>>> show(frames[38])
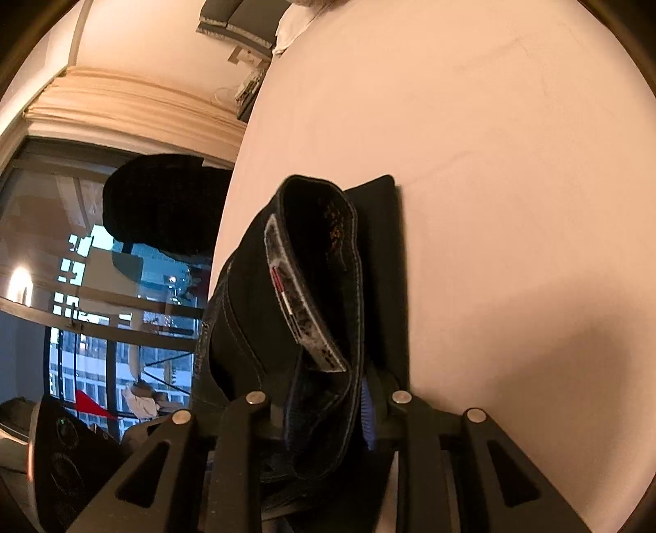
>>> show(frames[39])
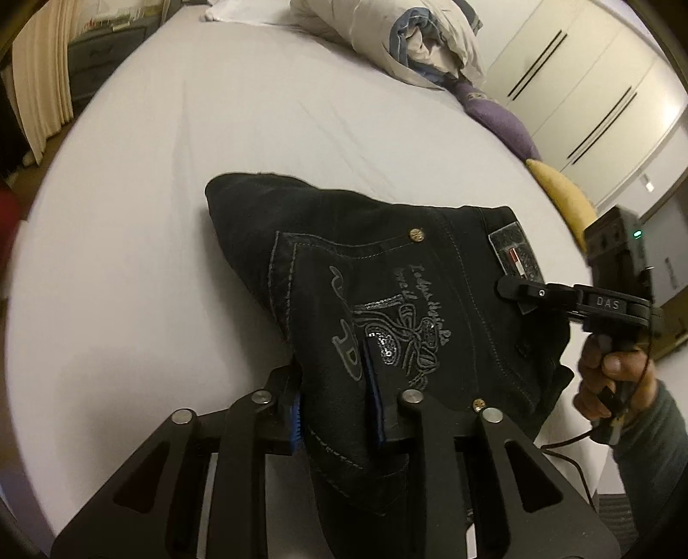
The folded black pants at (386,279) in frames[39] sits 146 mm from the camera.
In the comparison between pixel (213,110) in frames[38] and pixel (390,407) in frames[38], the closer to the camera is pixel (390,407) in frames[38].
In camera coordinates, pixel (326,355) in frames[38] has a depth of 104 mm.
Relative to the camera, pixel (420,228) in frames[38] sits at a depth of 117 mm.
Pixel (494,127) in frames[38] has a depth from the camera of 85 mm.
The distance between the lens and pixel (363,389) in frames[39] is 91 mm.
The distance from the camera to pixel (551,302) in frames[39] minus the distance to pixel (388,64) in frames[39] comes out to -412 mm.
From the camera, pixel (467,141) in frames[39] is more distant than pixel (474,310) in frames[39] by 358 mm.
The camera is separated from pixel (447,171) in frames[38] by 106 mm.
